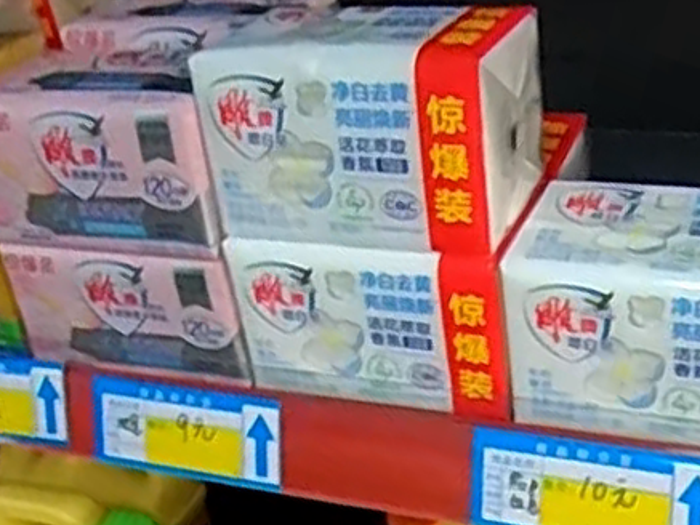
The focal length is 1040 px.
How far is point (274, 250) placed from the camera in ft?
1.255

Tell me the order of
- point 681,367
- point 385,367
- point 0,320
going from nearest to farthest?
point 681,367 < point 385,367 < point 0,320

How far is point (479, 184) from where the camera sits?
1.115 feet

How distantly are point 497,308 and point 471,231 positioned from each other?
2.9 cm

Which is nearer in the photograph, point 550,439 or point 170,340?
point 550,439

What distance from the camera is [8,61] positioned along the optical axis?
16.98 inches

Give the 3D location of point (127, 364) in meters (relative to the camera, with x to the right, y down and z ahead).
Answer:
(-0.093, 0.042, 0.440)

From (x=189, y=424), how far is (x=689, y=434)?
19.8 cm

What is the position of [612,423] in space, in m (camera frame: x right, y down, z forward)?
(0.091, 0.056, 0.357)

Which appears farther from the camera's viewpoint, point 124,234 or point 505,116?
point 124,234

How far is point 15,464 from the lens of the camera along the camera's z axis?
0.711 meters

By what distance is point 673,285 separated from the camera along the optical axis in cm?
32.4

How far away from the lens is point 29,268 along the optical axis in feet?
1.422

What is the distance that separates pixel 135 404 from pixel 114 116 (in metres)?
0.126

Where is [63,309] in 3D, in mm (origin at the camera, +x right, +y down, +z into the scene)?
(-118, 20, 438)

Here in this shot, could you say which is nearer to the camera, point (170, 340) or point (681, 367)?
point (681, 367)

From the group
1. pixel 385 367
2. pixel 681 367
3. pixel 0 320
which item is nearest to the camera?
pixel 681 367

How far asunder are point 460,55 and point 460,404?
128mm

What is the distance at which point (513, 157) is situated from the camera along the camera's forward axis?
35.9 centimetres

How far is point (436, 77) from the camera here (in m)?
0.329

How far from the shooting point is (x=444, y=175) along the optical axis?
0.340m

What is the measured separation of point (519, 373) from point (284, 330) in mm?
92

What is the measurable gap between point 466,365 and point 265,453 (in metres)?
0.096
